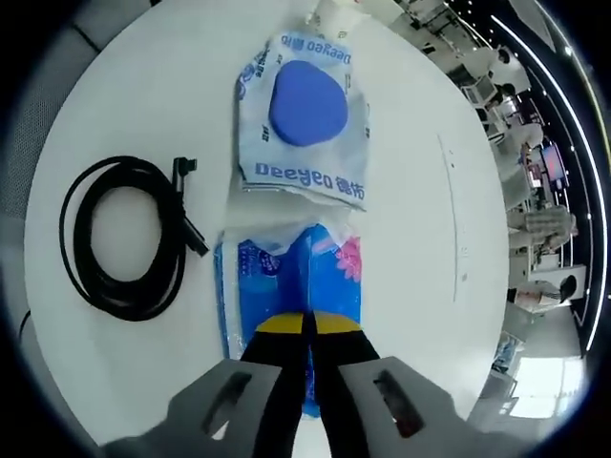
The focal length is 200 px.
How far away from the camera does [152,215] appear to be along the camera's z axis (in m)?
0.107

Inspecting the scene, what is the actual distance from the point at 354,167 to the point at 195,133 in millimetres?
134

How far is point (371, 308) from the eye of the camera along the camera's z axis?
0.556 ft

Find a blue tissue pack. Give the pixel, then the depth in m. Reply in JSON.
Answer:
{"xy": [286, 281], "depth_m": 0.113}

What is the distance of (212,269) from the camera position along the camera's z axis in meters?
0.121

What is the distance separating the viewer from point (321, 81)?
0.549 feet

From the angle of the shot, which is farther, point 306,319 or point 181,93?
point 181,93

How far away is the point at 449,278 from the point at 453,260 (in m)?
0.031

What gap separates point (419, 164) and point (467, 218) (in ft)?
0.547

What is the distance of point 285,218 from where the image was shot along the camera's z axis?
14.8 centimetres

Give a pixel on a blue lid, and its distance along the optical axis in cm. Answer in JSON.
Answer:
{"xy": [305, 120], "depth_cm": 15.4}

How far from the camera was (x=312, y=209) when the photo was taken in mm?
159

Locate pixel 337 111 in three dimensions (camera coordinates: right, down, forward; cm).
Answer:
(2.6, -10.8, 16.8)

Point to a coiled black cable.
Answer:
[124, 238]

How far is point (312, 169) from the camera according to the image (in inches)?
5.68

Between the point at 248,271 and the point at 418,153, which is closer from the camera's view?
the point at 248,271

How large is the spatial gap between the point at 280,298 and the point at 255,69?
0.198 metres

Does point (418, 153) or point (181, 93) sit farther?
point (418, 153)

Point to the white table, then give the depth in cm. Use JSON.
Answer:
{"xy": [420, 248], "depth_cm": 21.0}

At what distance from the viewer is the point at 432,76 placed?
0.388 m

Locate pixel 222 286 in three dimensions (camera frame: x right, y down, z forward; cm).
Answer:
(-5.7, 4.0, 11.9)
